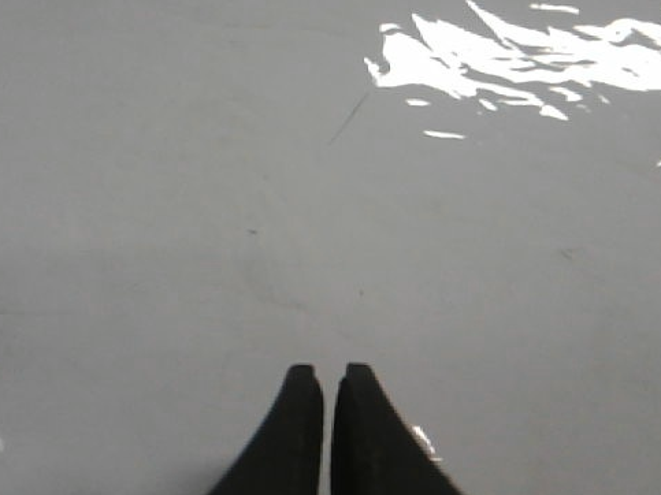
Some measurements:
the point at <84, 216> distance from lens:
16.6 centimetres
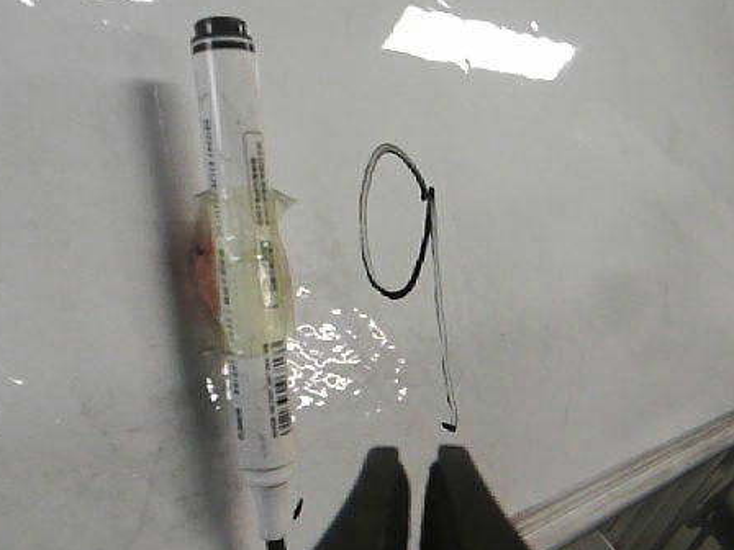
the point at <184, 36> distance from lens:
22.4 centimetres
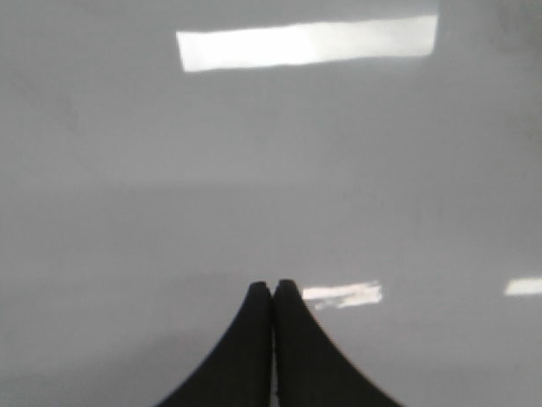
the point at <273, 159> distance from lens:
16.2 centimetres
